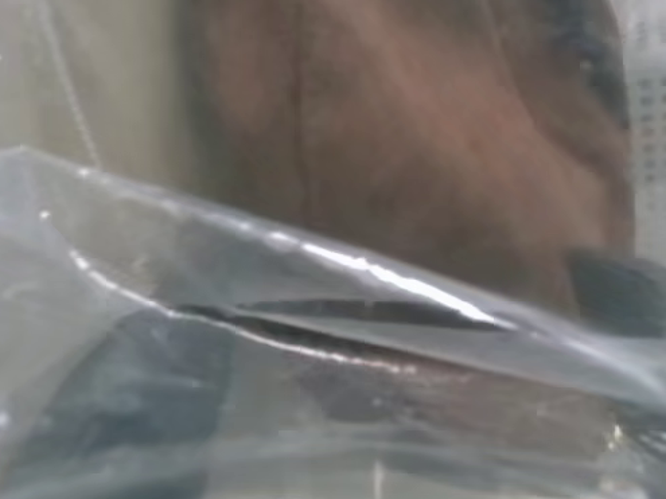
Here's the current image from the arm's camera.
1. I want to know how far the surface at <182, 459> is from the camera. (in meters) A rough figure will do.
It's roughly 0.12 m from the lens.
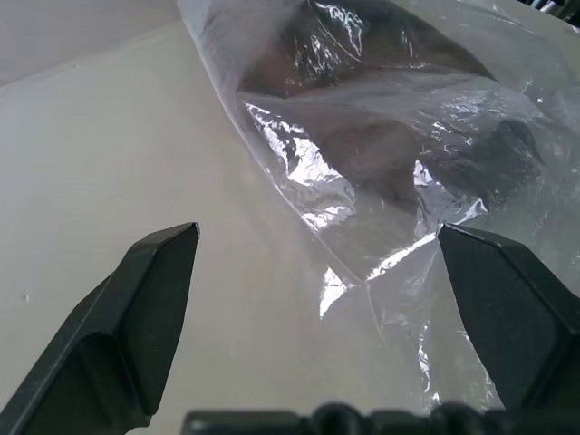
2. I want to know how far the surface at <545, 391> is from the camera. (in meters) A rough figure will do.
It's roughly 0.06 m from the lens.
